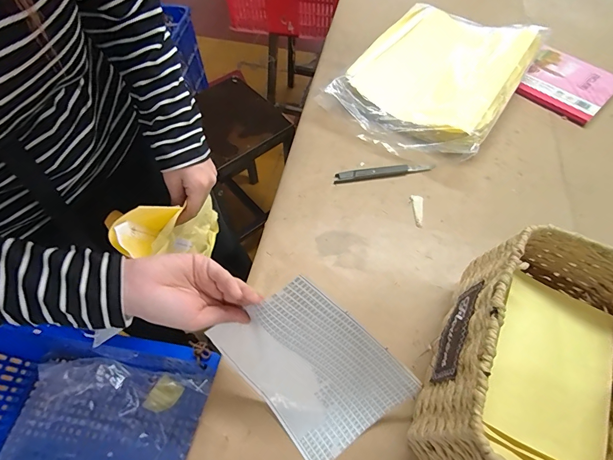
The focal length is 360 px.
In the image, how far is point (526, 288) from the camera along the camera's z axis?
0.37m

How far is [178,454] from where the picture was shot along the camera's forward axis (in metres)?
0.60

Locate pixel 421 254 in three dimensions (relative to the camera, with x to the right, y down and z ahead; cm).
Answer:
(17.0, 3.6, 52.6)

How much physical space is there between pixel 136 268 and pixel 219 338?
11.6 centimetres

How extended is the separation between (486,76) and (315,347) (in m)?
0.60

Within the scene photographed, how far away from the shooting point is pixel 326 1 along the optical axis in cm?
104.9

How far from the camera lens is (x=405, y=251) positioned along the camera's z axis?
0.53 m

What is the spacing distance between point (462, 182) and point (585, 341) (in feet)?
0.99

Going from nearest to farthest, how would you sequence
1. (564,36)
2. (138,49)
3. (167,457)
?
(138,49), (167,457), (564,36)

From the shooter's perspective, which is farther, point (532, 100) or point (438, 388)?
point (532, 100)

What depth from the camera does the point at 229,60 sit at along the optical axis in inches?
74.66

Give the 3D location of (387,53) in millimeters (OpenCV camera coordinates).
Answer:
(163, -353, 718)

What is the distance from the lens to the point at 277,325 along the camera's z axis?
0.36 m

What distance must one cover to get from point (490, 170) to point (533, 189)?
7.4cm

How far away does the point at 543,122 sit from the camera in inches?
25.93

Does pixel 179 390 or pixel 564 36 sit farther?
pixel 564 36

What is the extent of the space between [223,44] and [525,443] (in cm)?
205.7

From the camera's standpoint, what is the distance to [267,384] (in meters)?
0.41

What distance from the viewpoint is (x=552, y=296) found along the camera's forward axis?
373 millimetres

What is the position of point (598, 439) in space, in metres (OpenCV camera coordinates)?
(0.259, 0.185, 0.315)

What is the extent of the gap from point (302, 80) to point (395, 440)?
1625 mm

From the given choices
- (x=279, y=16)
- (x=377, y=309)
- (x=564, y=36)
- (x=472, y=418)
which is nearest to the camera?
(x=472, y=418)
